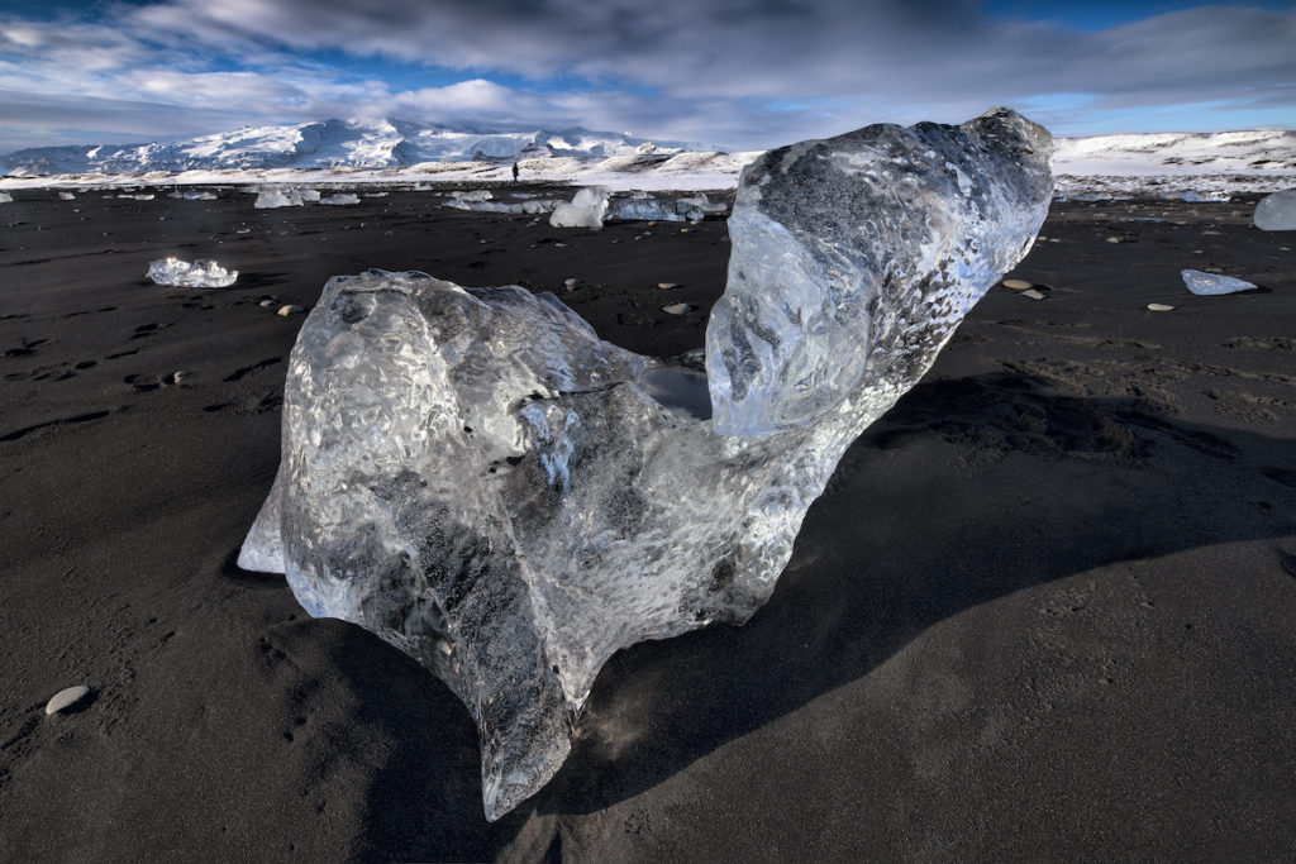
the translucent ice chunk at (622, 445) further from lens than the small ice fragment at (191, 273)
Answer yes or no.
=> no
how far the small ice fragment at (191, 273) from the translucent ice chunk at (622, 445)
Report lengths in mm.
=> about 2284 mm
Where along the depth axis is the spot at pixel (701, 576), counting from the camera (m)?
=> about 0.957 m
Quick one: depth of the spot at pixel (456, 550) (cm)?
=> about 87.5 cm
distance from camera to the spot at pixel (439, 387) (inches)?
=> about 33.9 in
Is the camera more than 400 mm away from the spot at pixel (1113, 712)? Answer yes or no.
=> yes
